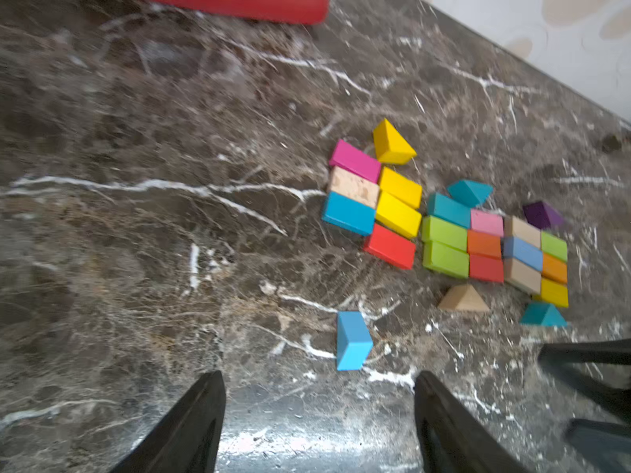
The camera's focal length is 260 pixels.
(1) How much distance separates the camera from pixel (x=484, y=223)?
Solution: 36.7cm.
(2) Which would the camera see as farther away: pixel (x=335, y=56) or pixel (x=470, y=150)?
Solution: Pixel (x=470, y=150).
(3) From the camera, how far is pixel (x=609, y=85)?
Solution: 57.4cm.
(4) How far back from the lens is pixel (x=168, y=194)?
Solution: 25.3cm.
